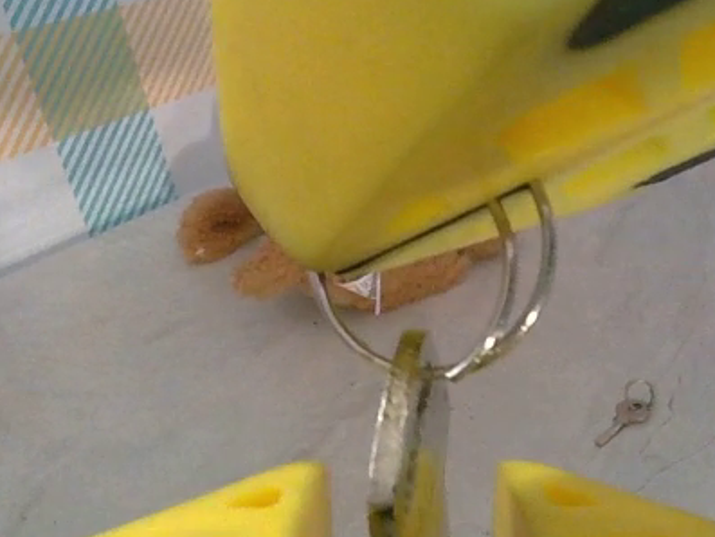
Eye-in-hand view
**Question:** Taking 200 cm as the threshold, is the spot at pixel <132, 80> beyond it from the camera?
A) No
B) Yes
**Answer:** A) No

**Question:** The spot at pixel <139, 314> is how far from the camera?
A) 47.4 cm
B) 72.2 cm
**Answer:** A) 47.4 cm

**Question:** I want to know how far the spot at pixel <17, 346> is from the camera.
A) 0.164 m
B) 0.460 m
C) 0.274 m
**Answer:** B) 0.460 m

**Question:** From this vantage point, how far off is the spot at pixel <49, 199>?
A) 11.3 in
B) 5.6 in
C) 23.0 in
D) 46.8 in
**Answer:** C) 23.0 in

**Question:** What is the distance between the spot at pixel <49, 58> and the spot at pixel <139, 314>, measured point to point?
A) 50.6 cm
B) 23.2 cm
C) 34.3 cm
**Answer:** B) 23.2 cm

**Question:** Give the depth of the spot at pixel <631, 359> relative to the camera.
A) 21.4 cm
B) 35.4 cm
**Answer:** B) 35.4 cm

